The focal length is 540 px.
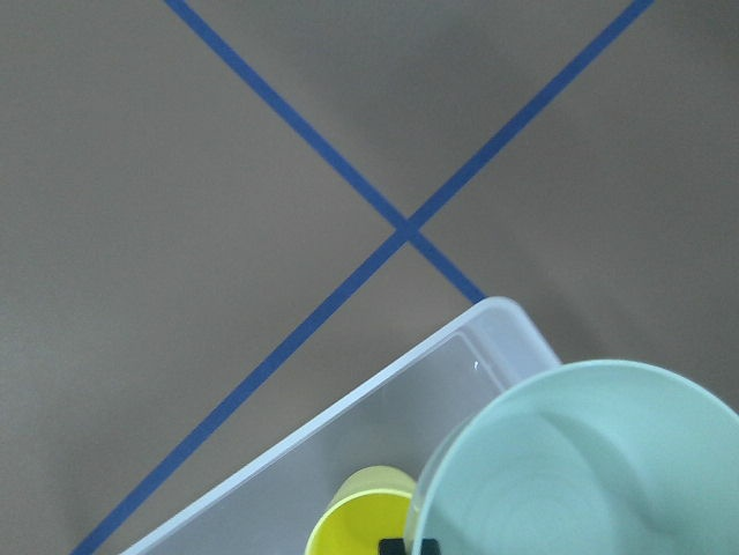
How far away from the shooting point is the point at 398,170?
35.6cm

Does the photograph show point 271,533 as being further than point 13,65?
No

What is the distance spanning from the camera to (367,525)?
0.334 m

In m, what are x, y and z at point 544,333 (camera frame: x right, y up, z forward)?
(0.112, -0.034, 0.347)

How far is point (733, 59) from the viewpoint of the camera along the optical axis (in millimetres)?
361

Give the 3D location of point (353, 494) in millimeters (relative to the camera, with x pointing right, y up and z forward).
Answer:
(-8, -103, 260)

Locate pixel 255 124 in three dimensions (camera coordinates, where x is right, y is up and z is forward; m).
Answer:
(-0.076, 0.104, 0.358)

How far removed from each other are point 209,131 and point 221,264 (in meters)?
0.089

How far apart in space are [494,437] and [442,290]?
0.467ft

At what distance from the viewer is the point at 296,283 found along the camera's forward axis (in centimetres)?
35.0

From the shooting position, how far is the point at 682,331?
0.346m

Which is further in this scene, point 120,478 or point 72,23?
point 72,23

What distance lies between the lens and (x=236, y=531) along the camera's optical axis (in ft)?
1.103

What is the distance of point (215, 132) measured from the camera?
0.358 m

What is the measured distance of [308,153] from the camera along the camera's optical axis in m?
0.357

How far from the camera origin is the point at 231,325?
0.348 m

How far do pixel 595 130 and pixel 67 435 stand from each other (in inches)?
15.63

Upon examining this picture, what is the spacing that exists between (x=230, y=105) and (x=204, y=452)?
22.7cm

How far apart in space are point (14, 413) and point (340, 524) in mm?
221

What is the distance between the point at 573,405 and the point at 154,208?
0.281 m

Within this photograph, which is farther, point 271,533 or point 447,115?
point 447,115
